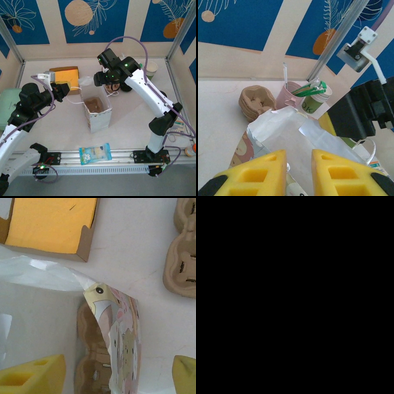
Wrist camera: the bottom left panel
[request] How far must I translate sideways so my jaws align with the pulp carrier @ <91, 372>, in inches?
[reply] Should be 2.3 in left.
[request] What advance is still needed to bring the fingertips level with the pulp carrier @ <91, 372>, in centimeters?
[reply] Roughly 18.7 cm.
